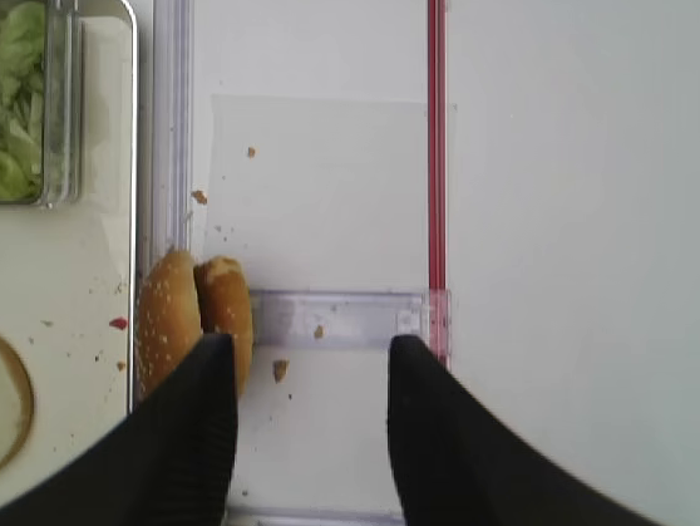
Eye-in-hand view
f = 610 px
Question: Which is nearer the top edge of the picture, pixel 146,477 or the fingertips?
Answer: the fingertips

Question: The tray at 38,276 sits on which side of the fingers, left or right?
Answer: left

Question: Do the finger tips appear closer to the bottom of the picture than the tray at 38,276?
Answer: yes

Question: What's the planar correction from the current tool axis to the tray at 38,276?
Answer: 0.178 m left and 0.112 m down

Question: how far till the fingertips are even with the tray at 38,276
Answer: 0.262 m

